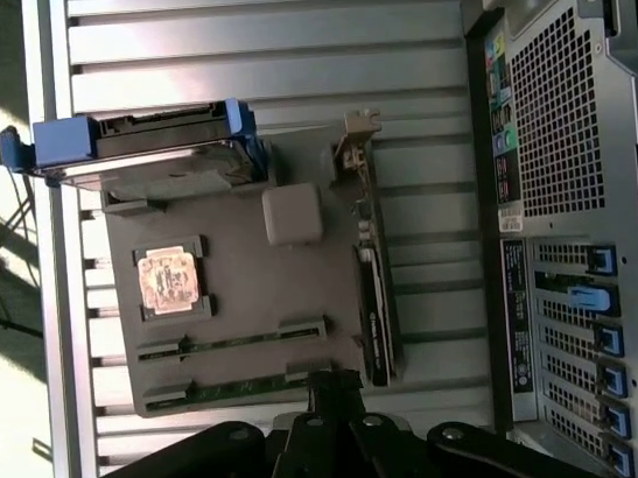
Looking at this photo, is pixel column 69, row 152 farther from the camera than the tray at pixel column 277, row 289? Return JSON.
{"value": false}

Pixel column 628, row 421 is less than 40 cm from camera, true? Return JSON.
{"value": true}

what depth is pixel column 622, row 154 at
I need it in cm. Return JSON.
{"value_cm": 21.9}

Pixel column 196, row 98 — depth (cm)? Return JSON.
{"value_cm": 36.9}

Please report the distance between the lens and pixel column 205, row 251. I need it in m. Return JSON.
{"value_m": 0.358}

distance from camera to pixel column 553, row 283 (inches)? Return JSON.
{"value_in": 12.8}

